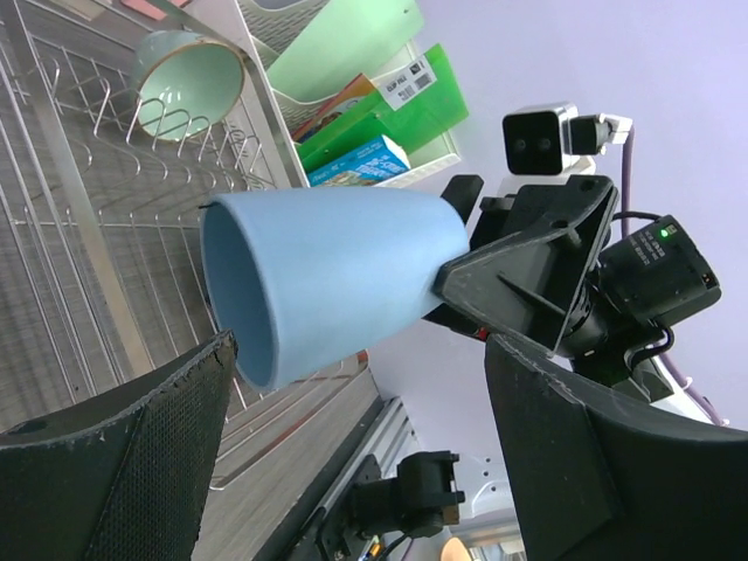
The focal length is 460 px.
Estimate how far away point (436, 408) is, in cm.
88.3
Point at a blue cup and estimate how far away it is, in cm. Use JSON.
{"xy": [320, 271], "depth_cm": 15.3}
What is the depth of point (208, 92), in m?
0.477
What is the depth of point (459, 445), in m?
0.880
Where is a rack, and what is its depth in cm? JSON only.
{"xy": [74, 166], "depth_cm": 25.9}
